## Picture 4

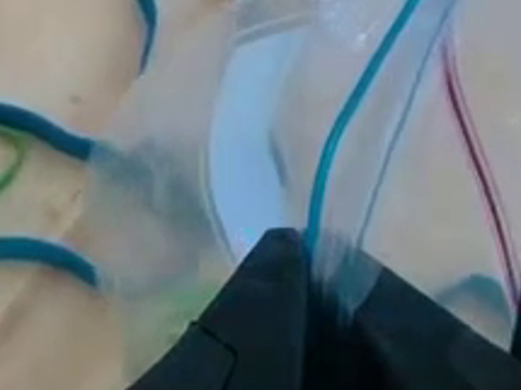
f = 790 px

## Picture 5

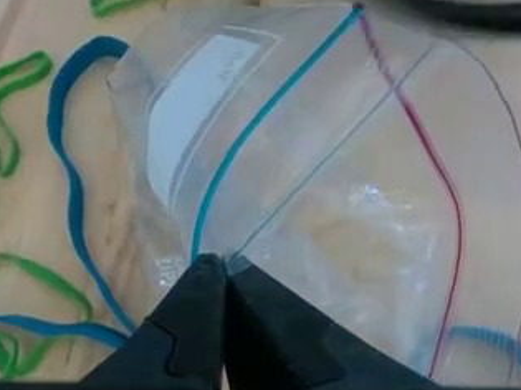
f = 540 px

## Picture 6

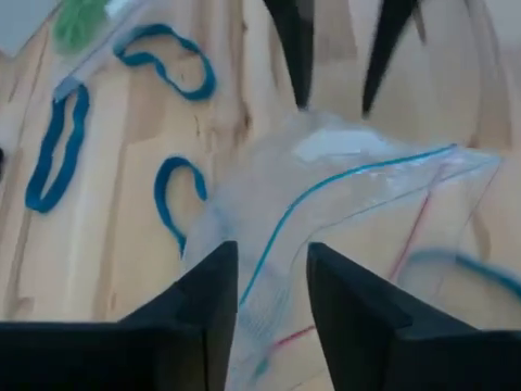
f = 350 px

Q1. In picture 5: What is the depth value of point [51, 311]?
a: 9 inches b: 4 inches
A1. a

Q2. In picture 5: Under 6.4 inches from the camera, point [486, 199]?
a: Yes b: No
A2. b

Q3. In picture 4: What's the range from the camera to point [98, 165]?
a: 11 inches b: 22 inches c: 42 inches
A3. a

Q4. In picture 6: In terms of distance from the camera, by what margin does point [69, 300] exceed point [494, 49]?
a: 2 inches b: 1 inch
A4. a

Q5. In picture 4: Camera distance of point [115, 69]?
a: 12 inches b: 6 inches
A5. a

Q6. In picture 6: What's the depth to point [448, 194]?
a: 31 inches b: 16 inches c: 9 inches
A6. c

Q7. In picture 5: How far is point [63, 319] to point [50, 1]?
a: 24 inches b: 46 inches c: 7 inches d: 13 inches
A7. c

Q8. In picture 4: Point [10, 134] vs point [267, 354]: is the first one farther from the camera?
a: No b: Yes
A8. b

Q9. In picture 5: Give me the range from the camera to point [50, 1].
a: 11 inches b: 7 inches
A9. a

